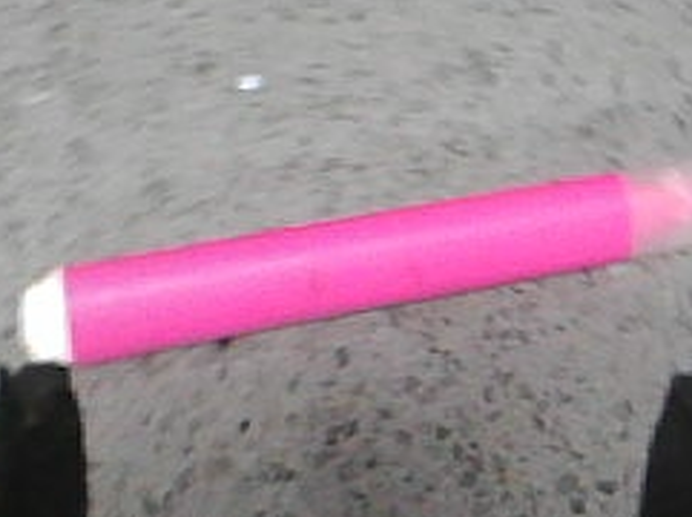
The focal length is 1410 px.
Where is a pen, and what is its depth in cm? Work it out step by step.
Location: (377, 265)
Opposite edges: (414, 205), (431, 298)
Apparent size = sqrt((431 - 414)^2 + (298 - 205)^2) = 95 px
Real size ≈ 1.5 cm
Distance = focal length * real size / apparent size = 1410 * 1.5 / 95 = 22.3 cm
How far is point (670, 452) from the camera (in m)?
0.11
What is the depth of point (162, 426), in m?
0.22
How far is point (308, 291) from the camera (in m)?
0.22
